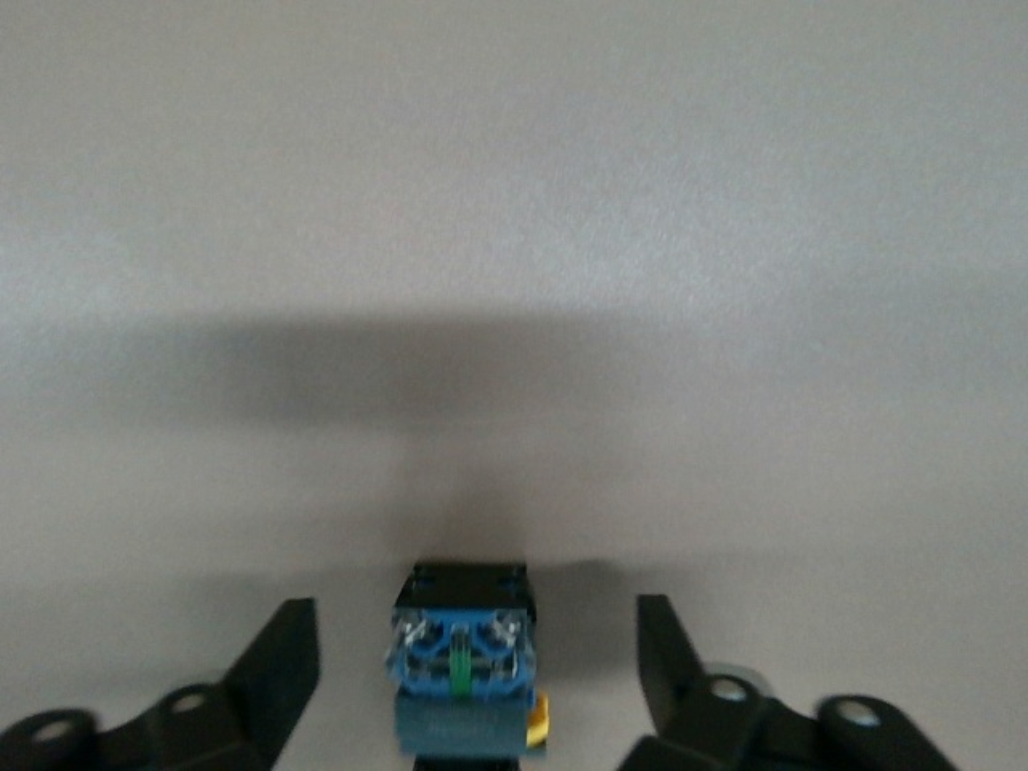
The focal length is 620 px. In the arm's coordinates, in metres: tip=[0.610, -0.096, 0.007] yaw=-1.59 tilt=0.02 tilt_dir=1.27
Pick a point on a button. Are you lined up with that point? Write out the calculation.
Button: pixel (461, 660)
Going straight down, the gripper lands at: (477, 614)
Offset right in the picture ~ -0.002 m
Offset up in the picture ~ -0.001 m
Picture right, in the arm's axes = (cos(yaw), sin(yaw)) = (cos(-1.59), sin(-1.59)) = (-0.019, -1.000)
Picture up, in the arm's axes = (-sin(yaw), cos(yaw)) = (1.000, -0.019)
Move = offset right * picture right + offset up * picture up = -0.002 * (-0.019, -1.000) + (-0.001) * (1.000, -0.019) = (-0.001, 0.002) m
New position = tip + move = (0.610, -0.096) + (-0.001, 0.002) = (0.609, -0.094) m
Distance to move = sqrt((-0.001)**2 + 0.002**2) = 0.002 m
Lined up (within 0.02 m)? 0.002 < 0.02, so yes
